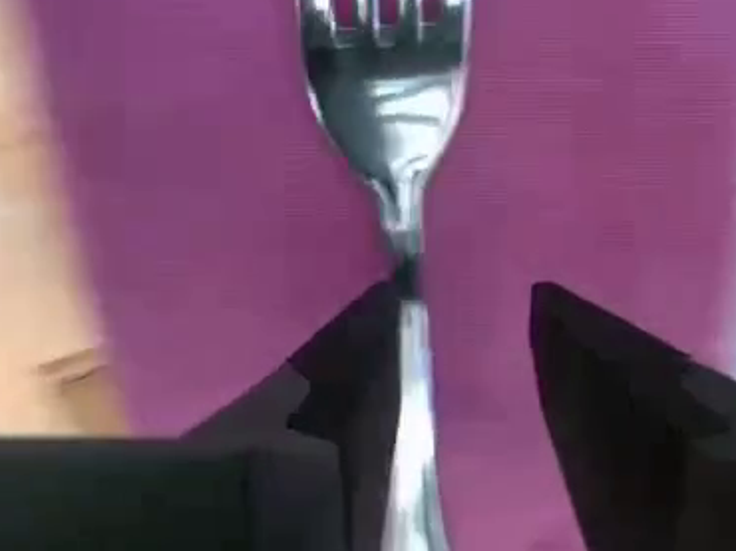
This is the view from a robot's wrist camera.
Question: Within the frame, could more equal-width items be lined up side by side to the right of the magenta napkin at (x=585, y=195) than to its left?
A. no
B. yes
Answer: A. no

Question: If you ran np.flipud on the photo, which side would the magenta napkin at (x=585, y=195) appear on, right or left?
A. right
B. left
Answer: A. right

